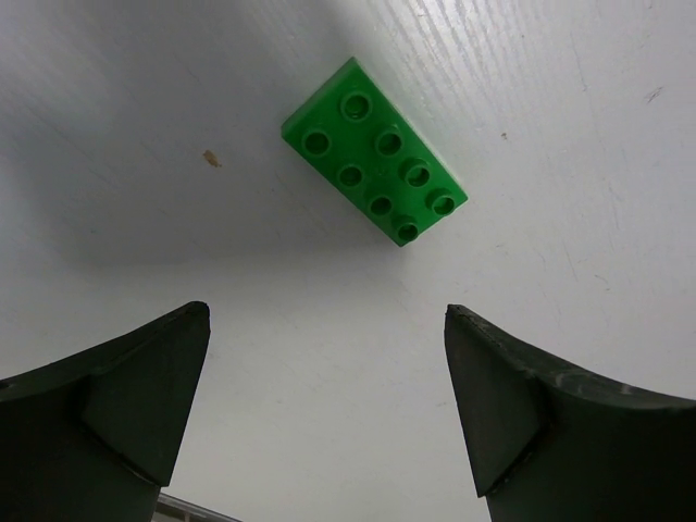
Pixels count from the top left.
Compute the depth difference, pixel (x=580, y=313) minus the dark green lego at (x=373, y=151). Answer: It's 8.0cm deeper.
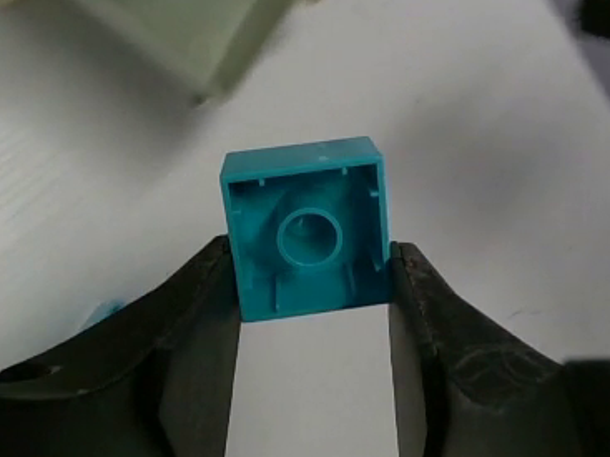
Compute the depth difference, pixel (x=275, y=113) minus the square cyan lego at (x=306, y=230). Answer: It's 22.9cm deeper.
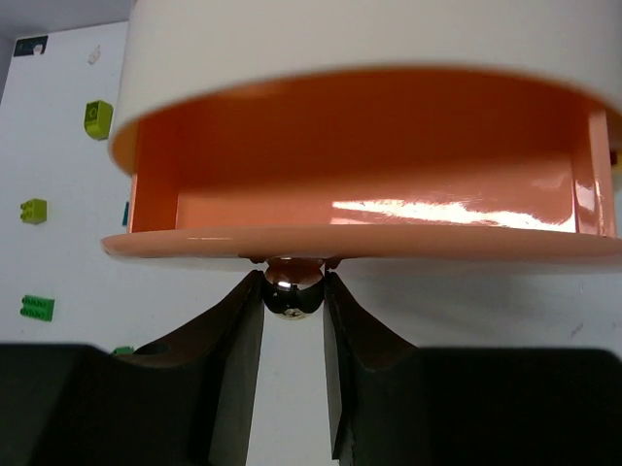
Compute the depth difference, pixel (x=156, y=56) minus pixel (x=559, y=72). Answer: It's 2.8cm deeper.
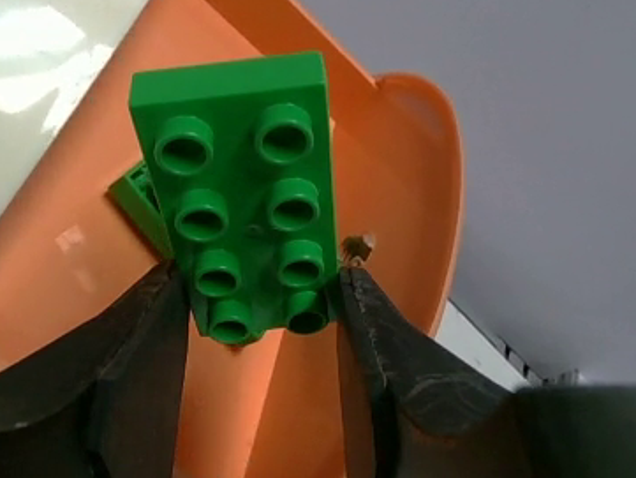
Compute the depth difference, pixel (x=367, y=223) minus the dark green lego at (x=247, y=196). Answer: It's 12.0cm deeper.
